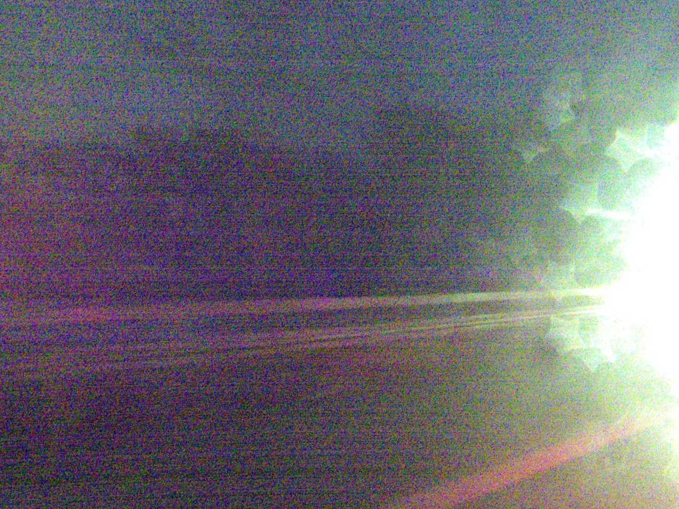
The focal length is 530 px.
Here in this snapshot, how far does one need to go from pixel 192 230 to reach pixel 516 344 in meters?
10.0

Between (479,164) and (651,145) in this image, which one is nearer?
(651,145)

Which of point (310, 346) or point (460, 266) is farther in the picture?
point (460, 266)

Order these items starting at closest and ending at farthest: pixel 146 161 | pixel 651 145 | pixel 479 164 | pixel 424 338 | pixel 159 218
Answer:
pixel 424 338, pixel 146 161, pixel 651 145, pixel 479 164, pixel 159 218

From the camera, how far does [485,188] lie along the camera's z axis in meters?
60.9

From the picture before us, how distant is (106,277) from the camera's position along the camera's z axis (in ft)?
44.8

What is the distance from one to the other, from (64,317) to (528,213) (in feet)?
192

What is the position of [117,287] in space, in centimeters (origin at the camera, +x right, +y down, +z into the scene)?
(-532, 78, 1325)

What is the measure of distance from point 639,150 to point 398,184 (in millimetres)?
36769

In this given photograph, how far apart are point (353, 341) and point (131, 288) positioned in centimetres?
880

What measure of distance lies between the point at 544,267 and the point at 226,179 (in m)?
15.3

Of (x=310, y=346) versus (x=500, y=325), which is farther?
(x=500, y=325)

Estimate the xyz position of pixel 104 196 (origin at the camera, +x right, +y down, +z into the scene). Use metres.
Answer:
(-28.19, -6.69, 66.76)

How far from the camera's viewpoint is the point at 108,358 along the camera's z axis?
6184mm

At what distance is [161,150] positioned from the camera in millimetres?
15508

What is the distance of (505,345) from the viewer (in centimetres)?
988

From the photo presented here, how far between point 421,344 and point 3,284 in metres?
6.73

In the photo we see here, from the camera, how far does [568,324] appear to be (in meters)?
11.5

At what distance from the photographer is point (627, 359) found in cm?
878

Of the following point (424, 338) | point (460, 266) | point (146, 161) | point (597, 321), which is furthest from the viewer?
point (460, 266)

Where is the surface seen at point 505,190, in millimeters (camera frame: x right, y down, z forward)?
(19807, -7400, 61114)

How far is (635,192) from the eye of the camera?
95.0 ft

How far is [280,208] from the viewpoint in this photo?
14319mm
